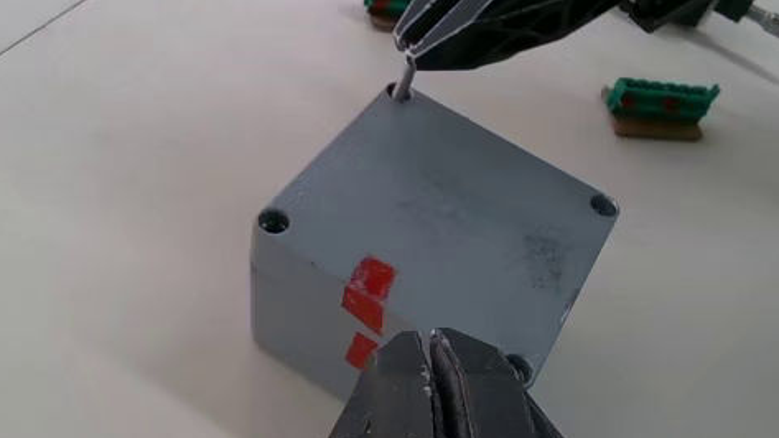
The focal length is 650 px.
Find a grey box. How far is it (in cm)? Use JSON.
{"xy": [489, 236], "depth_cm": 16.9}
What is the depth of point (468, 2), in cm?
16.4
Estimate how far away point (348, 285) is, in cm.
15.4
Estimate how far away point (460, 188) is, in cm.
17.6
